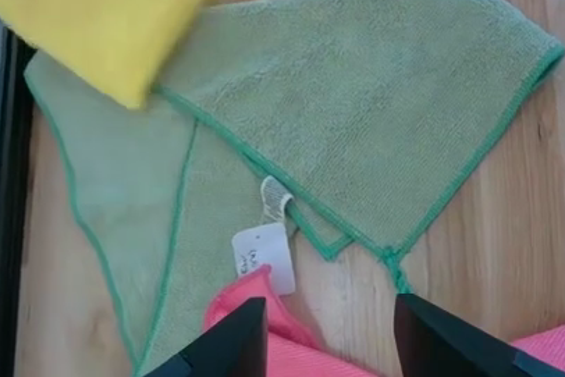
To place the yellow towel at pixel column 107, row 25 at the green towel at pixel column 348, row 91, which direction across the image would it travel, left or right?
right
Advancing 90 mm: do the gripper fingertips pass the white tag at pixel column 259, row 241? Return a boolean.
false
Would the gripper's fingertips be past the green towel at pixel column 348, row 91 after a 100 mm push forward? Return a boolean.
false
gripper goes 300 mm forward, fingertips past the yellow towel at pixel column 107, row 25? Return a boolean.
true
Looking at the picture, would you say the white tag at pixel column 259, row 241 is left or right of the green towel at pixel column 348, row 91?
left
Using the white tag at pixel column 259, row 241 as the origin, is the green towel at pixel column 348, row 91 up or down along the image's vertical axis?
up
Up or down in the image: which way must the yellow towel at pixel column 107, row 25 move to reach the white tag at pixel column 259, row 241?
down
